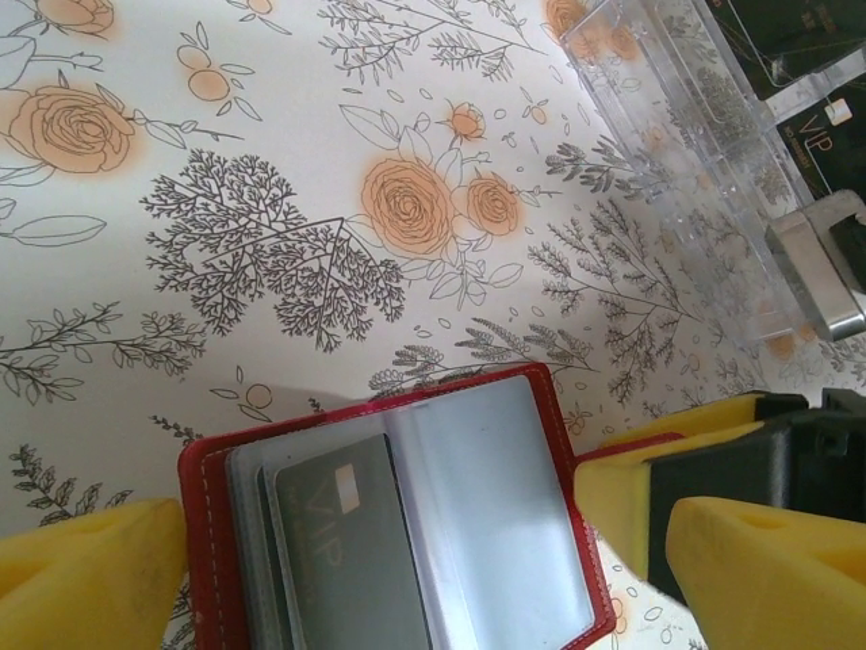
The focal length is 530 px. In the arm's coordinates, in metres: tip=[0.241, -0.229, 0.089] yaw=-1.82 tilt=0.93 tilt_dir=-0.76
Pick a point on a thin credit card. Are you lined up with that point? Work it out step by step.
Thin credit card: pixel (338, 497)
Going straight down, the gripper lands at: (325, 514)
Error right in the image ≈ 0.004 m
Error up in the image ≈ 0.004 m
Image right, in the arm's axes = (cos(yaw), sin(yaw)) = (cos(-1.82), sin(-1.82)) = (-0.247, -0.969)
Image up, in the arm's axes = (-sin(yaw), cos(yaw)) = (0.969, -0.247)
Move = error right · image right + error up · image up = 0.004 · (-0.247, -0.969) + 0.004 · (0.969, -0.247) = (0.003, -0.005) m
Target = tip + move = (0.241, -0.229) + (0.003, -0.005) = (0.244, -0.234) m
Length of the move = √(0.003² + (-0.005)²) = 0.006 m
Lined up (within 0.02 m)? 0.006 < 0.02, so yes
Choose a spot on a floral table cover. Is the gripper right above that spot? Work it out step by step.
Floral table cover: pixel (280, 209)
Going straight down, the gripper lands at: (325, 514)
Error right in the image ≈ -0.017 m
Error up in the image ≈ 0.095 m
Image right, in the arm's axes = (cos(yaw), sin(yaw)) = (cos(-1.82), sin(-1.82)) = (-0.247, -0.969)
Image up, in the arm's axes = (-sin(yaw), cos(yaw)) = (0.969, -0.247)
Move = error right · image right + error up · image up = -0.017 · (-0.247, -0.969) + 0.095 · (0.969, -0.247) = (0.096, -0.007) m
Target = tip + move = (0.241, -0.229) + (0.096, -0.007) = (0.337, -0.236) m
Length of the move = √(0.096² + (-0.007)²) = 0.096 m
Lined up (within 0.02 m)? 0.096 ≥ 0.02, so no
